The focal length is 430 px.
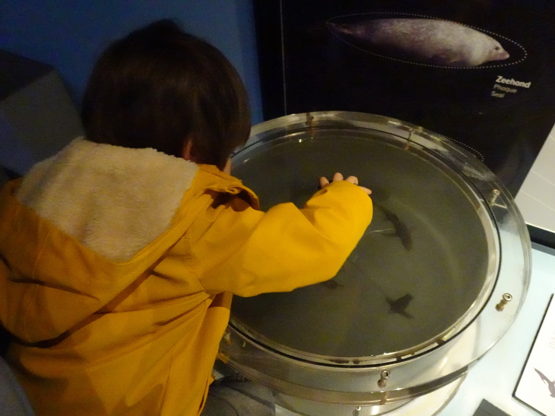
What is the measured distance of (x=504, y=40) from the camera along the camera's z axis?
0.68 meters

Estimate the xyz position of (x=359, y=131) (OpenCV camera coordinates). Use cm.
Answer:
(17, -16, 90)

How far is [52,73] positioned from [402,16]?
578mm

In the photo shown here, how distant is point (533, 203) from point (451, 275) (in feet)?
1.06

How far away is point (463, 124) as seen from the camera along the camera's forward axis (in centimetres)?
82

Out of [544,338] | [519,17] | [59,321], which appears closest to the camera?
[59,321]

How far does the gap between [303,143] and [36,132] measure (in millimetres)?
491

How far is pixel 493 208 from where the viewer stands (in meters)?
0.74

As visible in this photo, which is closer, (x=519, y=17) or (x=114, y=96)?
(x=114, y=96)

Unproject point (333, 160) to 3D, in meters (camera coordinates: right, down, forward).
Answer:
(0.11, -0.10, 0.87)

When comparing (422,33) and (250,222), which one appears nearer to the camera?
(250,222)

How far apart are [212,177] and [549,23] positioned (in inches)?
21.9

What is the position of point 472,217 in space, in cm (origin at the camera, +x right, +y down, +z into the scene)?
(35, 2, 75)

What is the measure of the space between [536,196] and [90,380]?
0.85 m

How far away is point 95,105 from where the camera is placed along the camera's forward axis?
506 millimetres

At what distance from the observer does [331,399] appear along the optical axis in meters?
0.58

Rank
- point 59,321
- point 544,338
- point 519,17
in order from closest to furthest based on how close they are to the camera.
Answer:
point 59,321 < point 519,17 < point 544,338

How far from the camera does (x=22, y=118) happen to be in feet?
2.00

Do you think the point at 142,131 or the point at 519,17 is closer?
the point at 142,131

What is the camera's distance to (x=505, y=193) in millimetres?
741

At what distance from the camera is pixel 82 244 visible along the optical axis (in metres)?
0.42

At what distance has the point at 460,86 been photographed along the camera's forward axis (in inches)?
30.2

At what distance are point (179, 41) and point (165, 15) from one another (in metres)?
0.32
